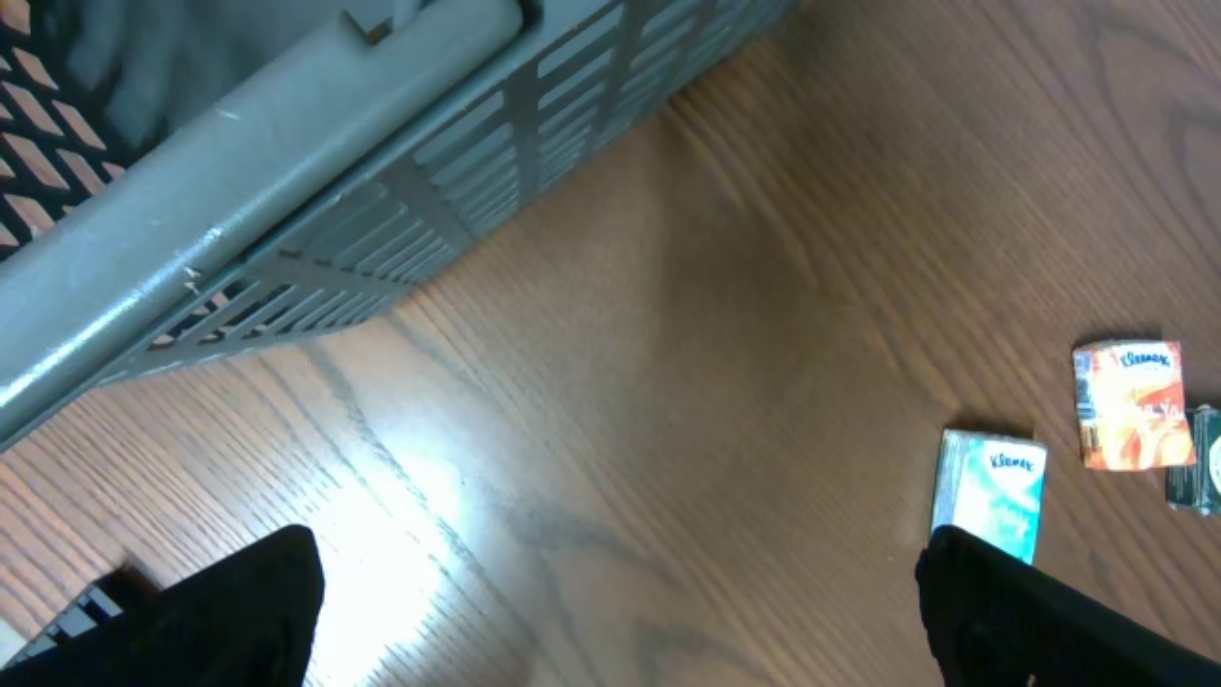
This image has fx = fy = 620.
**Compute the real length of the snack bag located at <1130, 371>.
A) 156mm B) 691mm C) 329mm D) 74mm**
D

